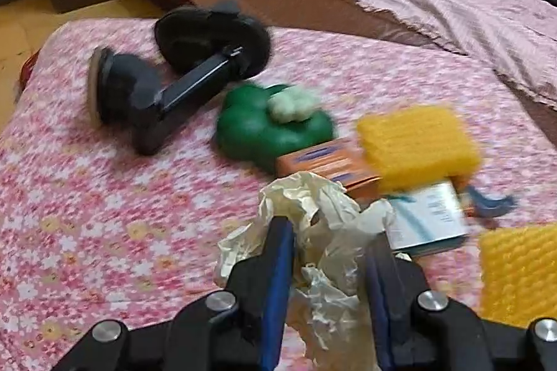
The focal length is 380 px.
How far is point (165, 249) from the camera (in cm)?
20.9
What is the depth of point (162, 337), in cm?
6.9
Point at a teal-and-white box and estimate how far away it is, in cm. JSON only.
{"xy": [429, 216], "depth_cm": 22.4}
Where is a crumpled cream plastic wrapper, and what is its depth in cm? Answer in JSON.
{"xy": [331, 279], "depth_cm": 10.3}
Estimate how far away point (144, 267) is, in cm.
19.6
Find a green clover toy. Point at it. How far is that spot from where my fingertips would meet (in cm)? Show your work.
Where the fingertips would meet: at (331, 230), depth ≈ 13.1 cm
Green clover toy: at (268, 129), depth ≈ 28.0 cm
Ahead = object depth − fingertip depth = 28.0 − 13.1 = 14.9 cm
Right of the fingertips ≈ -4.7 cm
Down from the fingertips ≈ -3.6 cm
Distance = √(ahead² + right² + down²) = √(14.9² + (-4.7)² + (-3.6)²) = 16.0 cm
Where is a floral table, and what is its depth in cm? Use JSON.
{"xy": [55, 216], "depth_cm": 19.5}
